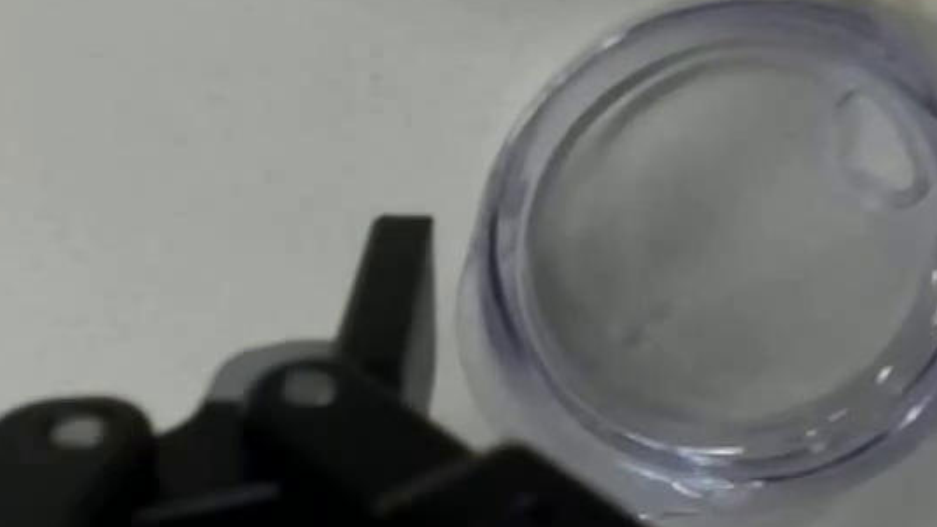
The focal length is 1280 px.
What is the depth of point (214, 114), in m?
0.188
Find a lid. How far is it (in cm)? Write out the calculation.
Location: (745, 247)
Edges: (536, 100), (935, 399)
Size in the image = √((935 − 536)² + (399 − 100)²) = 499 px
True size ≈ 8.0 cm
Distance = focal length × true size / size in the image = 1280 × 8.0 / 499 = 20.5 cm
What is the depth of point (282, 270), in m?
0.195
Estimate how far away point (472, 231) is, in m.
0.195
